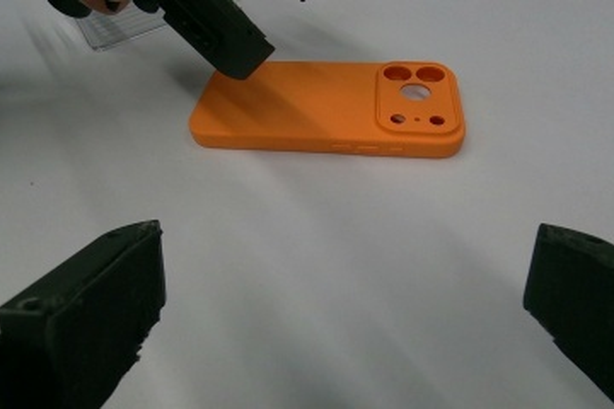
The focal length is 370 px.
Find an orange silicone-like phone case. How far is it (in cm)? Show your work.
Pixel: (360, 108)
Edge pixels: (195, 109), (461, 109)
Apparent size = 461 - 195 = 266 px
Real size ≈ 14.9 cm
Depth = focal length · real size / apparent size = 370 · 14.9 / 266 = 20.7 cm
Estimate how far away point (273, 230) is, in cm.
17.3
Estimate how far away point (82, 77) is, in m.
0.273
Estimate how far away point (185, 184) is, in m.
0.197
